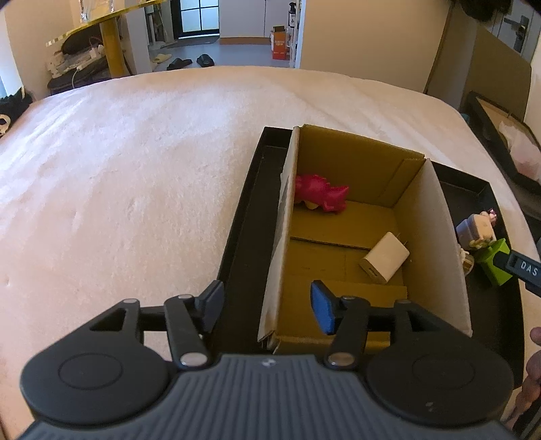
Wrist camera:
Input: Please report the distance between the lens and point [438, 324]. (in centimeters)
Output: Maybe 7.0 cm.
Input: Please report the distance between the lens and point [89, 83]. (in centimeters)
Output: Maybe 90.7 cm.
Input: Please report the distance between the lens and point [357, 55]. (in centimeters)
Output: Maybe 117.5 cm.
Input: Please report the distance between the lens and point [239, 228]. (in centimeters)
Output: Maybe 25.7 cm.
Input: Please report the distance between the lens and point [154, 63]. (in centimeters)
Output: Maybe 168.9 cm.
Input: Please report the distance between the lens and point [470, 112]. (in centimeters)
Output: Maybe 52.1 cm.
